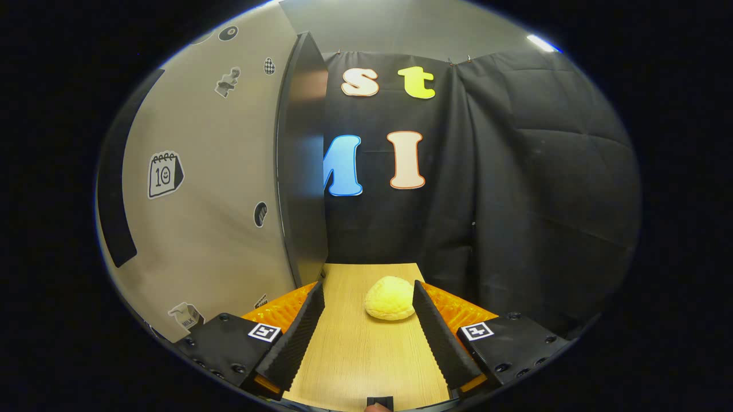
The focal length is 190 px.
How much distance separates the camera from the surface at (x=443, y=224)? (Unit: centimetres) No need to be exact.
82 centimetres

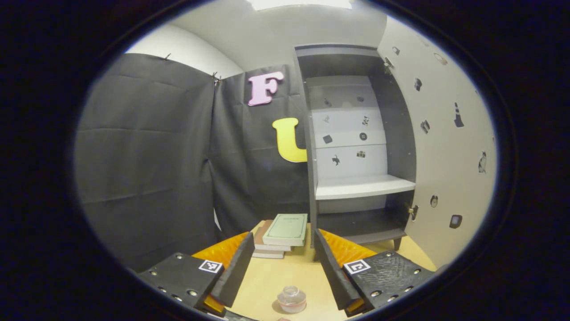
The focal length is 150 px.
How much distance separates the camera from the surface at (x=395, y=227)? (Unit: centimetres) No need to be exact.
37 centimetres

